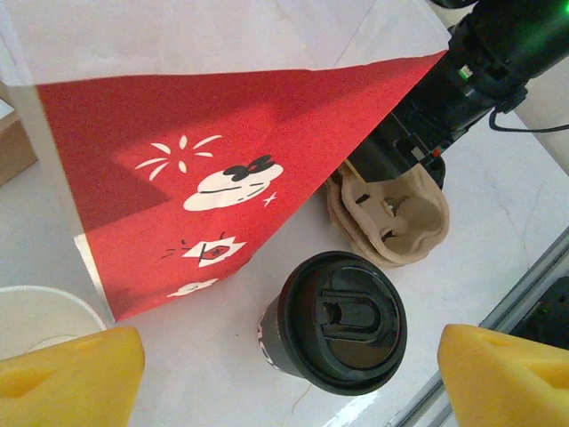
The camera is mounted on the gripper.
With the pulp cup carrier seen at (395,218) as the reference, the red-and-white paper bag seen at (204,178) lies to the left in the picture.
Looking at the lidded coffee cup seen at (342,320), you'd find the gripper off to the left in this shot.
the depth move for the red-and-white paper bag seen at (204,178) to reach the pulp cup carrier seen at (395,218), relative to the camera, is farther
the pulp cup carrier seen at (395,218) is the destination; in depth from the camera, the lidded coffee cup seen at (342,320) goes farther
